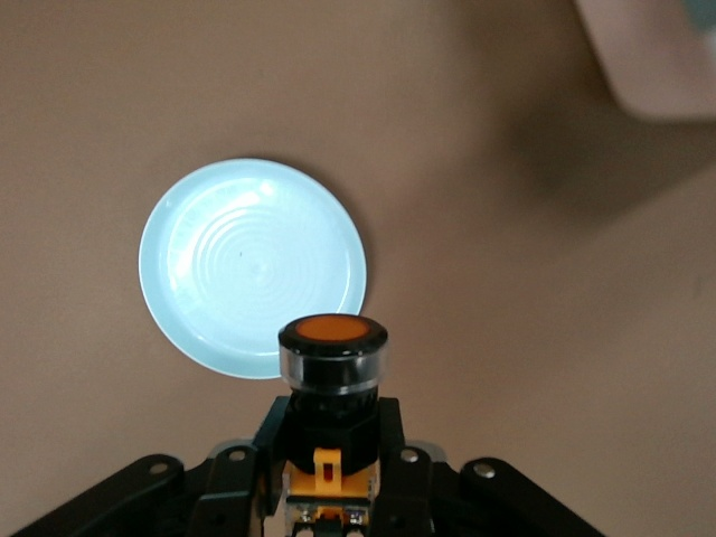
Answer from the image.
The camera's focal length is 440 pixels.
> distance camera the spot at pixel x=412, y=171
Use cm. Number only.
35.5
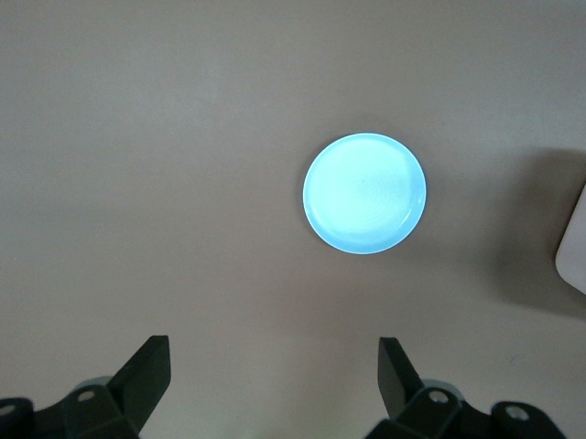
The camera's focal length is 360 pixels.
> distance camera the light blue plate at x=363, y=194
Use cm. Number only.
55.1
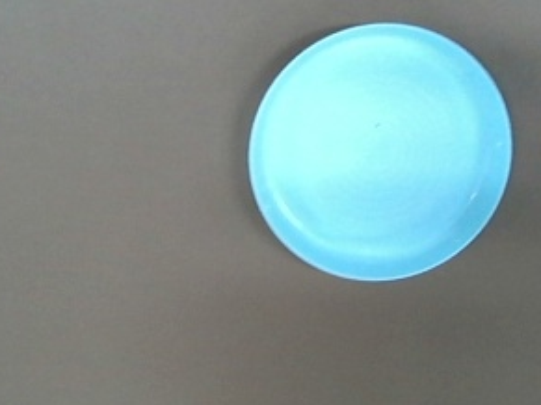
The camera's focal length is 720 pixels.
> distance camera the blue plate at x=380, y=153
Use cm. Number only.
52.1
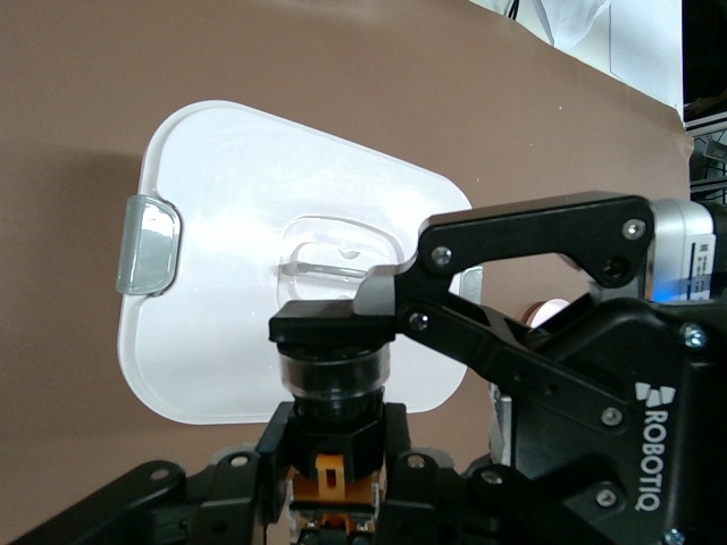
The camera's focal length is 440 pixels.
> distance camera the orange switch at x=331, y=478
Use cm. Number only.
12.9
